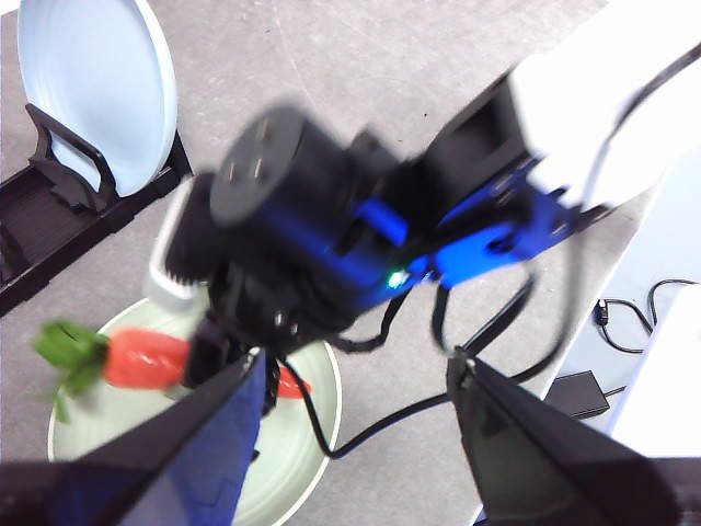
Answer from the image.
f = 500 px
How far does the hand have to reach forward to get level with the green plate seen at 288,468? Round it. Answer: Approximately 16 cm.
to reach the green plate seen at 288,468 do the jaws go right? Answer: No
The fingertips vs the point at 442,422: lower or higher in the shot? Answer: Higher.
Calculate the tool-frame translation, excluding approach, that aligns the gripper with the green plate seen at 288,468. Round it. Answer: Left: 5 cm, down: 19 cm.
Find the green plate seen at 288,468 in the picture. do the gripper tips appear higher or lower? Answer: Higher.
